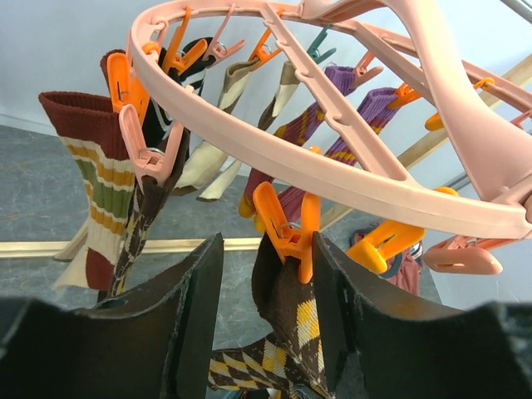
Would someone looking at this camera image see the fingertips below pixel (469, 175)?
yes

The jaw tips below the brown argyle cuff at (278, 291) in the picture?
no

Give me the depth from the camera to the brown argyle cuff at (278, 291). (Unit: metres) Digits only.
0.179

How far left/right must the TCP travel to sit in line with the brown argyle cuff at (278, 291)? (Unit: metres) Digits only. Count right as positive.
+0.006

